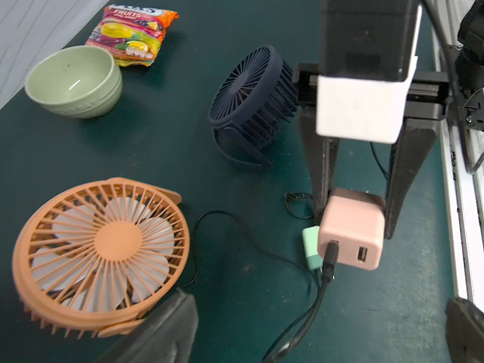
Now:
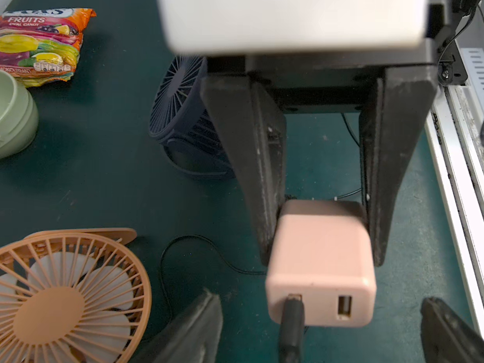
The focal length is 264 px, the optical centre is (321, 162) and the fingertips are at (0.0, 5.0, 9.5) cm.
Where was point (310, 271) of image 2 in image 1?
[345, 229]
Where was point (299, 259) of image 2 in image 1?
[339, 221]
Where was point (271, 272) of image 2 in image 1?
[323, 225]
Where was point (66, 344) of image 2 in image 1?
[126, 266]
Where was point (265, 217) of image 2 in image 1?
[321, 195]
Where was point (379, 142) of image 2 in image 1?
[397, 161]
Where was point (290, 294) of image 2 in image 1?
[331, 240]
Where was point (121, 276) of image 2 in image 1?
[168, 228]
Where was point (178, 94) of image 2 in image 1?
[240, 93]
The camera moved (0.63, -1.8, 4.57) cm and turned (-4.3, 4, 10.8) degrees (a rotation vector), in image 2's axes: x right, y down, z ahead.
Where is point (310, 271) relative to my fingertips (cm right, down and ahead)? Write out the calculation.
Match in image 1: (345, 229)
Lens distortion: small
Corrected for the turn = (345, 229) rotated by (4.3, -4, -10.8) degrees = (336, 204)
Shift in y = 204 - 271 = -67 px
Pixels from centre = 204 - 162 = 42 px
Depth = (focal length * move down - pixels from centre * move ahead) / shift = (264 * (-1.8) - 42 * 4.57) / (-67) = (-475.2 - 191.94) / (-67) = -667.14 / (-67) = 10.0 cm
Right of the camera ~ -0.4 cm
Down from the camera ~ 3.9 cm
From the fingertips = (right, down, depth) - fingertips = (-0.4, 3.9, 10.0) - (0.0, 5.0, 9.5) = (-0.4, -1.1, 0.5) cm
Between the fingers? maybe
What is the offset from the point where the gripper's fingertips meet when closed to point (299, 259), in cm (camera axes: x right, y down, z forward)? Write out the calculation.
Match in image 1: (339, 221)
Lens distortion: small
Corrected for the turn = (339, 221) rotated by (4.3, -4, -10.8) degrees = (329, 198)
Shift in y = 198 - 259 = -61 px
Pixels from centre = 198 - 162 = 36 px
Depth = (focal length * move down - pixels from centre * move ahead) / shift = (264 * (-1.8) - 36 * 4.57) / (-61) = (-475.2 - 164.52) / (-61) = -639.72 / (-61) = 10.5 cm
Right of the camera ~ -0.9 cm
Down from the camera ~ 3.6 cm
From the fingertips = (right, down, depth) - fingertips = (-0.9, 3.6, 10.5) - (0.0, 5.0, 9.5) = (-0.9, -1.4, 1.0) cm
Between the fingers? no
